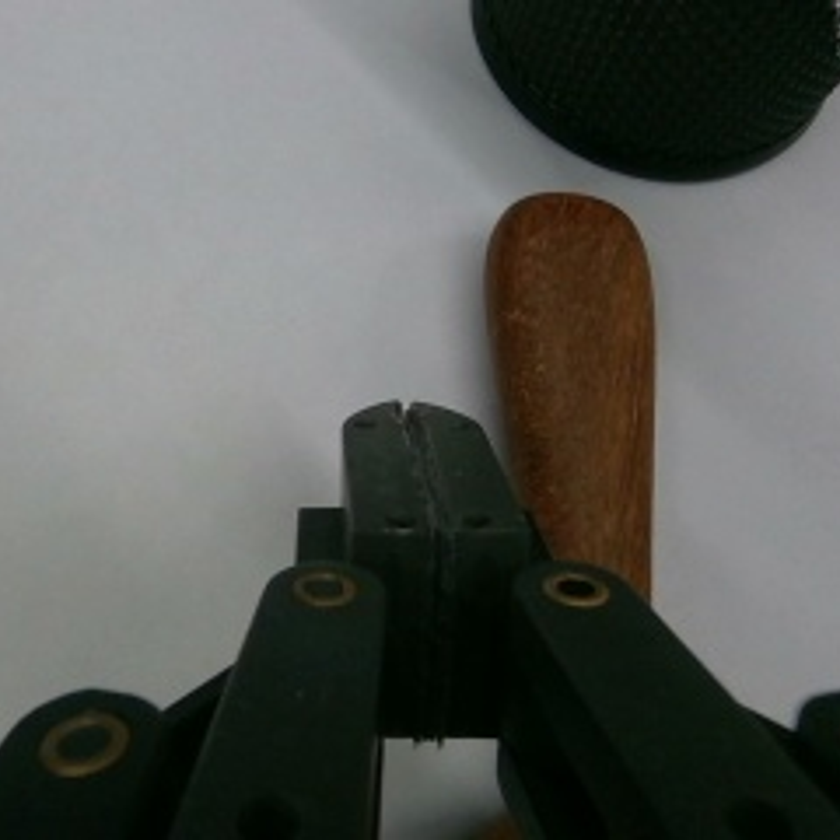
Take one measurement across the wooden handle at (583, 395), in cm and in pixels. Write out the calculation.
Real size: about 2.6 cm
Edge pixels: (502, 395), (652, 395)
Size in the image = 652 - 502 = 150 px
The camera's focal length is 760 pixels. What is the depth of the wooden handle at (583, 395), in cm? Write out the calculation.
Depth = focal length * real size / size in the image = 760 * 2.6 / 150 = 13.2 cm
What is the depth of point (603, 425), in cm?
12.8
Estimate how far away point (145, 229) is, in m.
0.15
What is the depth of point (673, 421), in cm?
14.6
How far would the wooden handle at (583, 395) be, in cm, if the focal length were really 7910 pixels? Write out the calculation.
Depth = focal length * real size / size in the image = 7910 * 2.6 / 150 = 137.1 cm
